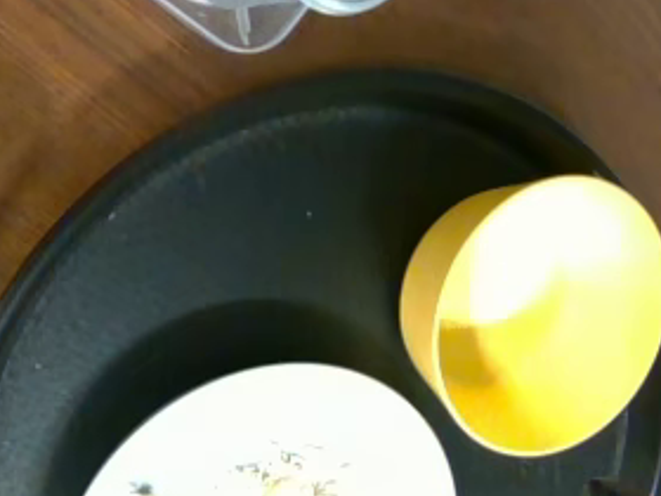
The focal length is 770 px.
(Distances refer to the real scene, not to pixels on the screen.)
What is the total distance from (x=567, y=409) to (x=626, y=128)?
5.63 inches

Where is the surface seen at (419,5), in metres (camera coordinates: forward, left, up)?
(0.340, -0.037, 0.104)

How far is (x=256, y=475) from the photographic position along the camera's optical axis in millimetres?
334

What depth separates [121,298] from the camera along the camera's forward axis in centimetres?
29.8

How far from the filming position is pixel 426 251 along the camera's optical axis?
0.347 metres

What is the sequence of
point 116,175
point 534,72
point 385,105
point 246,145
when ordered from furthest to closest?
point 534,72, point 385,105, point 246,145, point 116,175

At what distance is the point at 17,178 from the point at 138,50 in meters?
0.067

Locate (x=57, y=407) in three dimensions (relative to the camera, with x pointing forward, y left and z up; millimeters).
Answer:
(294, 109, -64)

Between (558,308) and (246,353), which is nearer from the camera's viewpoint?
(246,353)

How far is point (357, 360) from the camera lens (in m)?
0.354

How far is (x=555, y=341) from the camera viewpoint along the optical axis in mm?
378

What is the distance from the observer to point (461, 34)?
13.90 inches

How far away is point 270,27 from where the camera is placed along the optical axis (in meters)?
0.304

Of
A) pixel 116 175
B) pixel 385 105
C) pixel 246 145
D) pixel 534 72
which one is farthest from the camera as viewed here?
pixel 534 72

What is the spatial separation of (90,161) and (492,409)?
210 millimetres

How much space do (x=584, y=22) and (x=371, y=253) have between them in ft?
0.497

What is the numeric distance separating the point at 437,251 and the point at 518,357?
7.9cm

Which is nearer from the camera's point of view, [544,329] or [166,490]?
[166,490]

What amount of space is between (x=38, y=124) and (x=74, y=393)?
0.107 meters

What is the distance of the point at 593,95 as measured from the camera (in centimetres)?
39.2

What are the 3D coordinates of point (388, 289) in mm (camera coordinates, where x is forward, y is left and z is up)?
(354, -25, -19)

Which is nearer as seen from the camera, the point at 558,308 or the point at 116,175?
the point at 116,175

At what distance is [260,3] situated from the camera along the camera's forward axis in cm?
30.1
